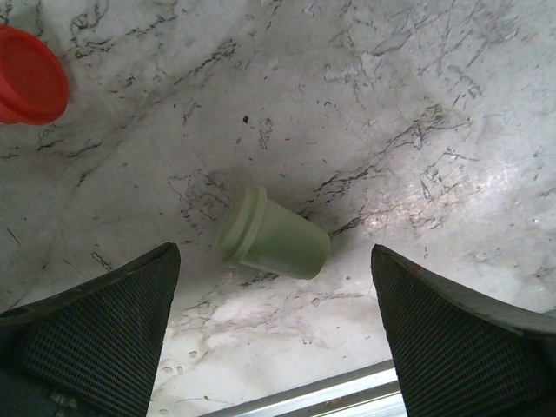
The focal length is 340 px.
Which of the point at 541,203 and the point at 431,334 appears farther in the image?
the point at 541,203

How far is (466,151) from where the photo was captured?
0.154 m

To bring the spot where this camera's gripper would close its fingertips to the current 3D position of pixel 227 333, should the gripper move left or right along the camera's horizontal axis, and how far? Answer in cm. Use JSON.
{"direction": "left", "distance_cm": 2.1}

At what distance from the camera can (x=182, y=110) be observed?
14.9cm

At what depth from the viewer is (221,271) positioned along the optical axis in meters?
0.171

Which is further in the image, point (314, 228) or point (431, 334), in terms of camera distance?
point (314, 228)

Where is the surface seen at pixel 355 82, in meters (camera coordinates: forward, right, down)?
(0.146, 0.034, -0.055)

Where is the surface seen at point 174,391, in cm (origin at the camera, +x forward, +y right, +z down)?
(19.3, -5.9, 10.4)

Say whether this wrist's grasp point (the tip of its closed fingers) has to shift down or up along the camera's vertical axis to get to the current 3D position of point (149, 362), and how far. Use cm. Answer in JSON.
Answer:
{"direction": "down", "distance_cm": 3.5}

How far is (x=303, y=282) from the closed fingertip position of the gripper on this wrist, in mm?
36

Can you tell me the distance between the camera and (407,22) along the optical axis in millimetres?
139

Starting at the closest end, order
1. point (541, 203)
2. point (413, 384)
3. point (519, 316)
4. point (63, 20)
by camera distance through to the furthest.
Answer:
point (519, 316)
point (413, 384)
point (63, 20)
point (541, 203)

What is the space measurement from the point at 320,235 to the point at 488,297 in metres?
0.070

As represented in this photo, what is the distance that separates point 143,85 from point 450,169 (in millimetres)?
143

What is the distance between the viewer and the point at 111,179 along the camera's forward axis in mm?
158

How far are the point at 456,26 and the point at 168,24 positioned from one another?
0.391 ft

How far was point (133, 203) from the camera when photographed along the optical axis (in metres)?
0.162

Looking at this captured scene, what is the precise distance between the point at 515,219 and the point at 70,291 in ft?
0.612

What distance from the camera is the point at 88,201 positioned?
0.161m

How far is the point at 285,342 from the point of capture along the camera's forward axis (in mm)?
183

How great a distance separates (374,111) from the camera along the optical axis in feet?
0.489

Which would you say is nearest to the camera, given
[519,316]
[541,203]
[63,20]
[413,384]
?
[519,316]

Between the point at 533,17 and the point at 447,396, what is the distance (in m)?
0.150

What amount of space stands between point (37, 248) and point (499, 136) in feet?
0.744

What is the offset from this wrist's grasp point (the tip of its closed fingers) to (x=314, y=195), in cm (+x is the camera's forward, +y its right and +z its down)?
(1.0, 2.4, -2.4)

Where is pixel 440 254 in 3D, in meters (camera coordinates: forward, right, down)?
(0.168, 0.081, 0.022)
